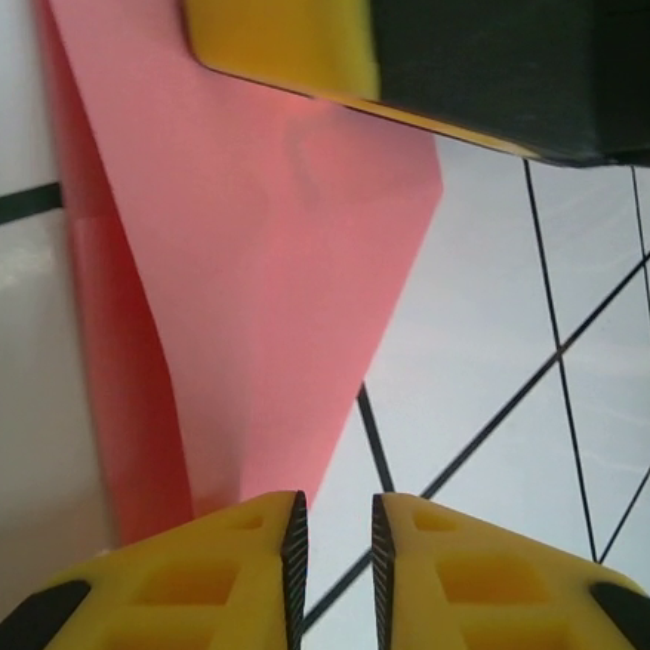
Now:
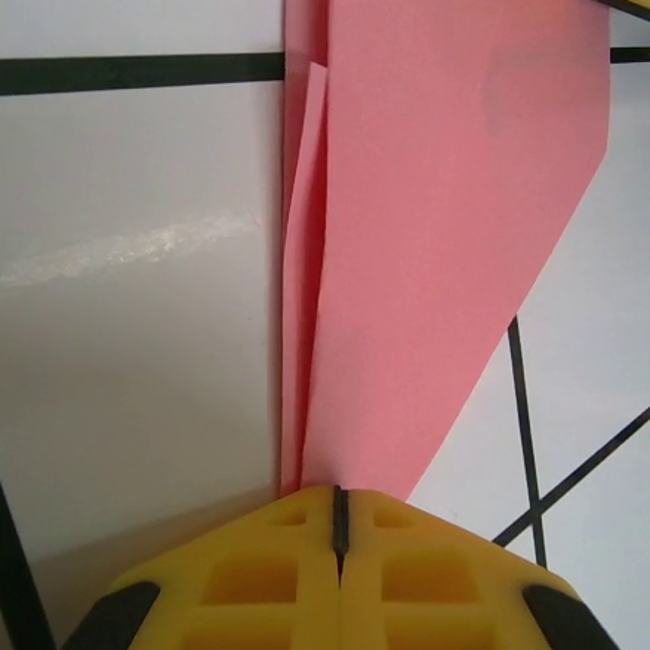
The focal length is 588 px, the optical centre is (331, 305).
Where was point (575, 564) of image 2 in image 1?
hidden
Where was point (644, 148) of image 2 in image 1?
[479, 173]
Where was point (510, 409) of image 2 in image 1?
[366, 441]
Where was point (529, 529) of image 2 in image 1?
hidden
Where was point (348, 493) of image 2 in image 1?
on the gripper
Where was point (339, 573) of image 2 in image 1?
on the gripper
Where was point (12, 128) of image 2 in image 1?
out of view
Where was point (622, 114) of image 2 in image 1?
[453, 148]
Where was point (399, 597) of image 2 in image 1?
on the gripper
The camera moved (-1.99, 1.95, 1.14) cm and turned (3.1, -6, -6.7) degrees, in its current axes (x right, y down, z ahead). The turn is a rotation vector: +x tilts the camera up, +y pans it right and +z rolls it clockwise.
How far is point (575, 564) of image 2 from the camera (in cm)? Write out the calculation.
Same point in image 1: hidden, so can't triangulate
Depth ≈ 14.8 cm
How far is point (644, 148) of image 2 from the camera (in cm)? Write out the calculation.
Same point in image 1: (479, 173)
Lens distortion: small
With the camera's turn undone = (479, 173) rotated by (-3.1, 6, 6.7) degrees = (558, 224)
Shift in x = 558 - 644 = -86 px
Pixels from centre = 558 - 331 = 227 px
Depth = (focal length · move right - pixels from centre · move ahead) / shift = (588 · (-1.99) - 227 · 1.14) / (-86) = (-1170.12 - 258.78) / (-86) = -1428.9 / (-86) = 16.6 cm
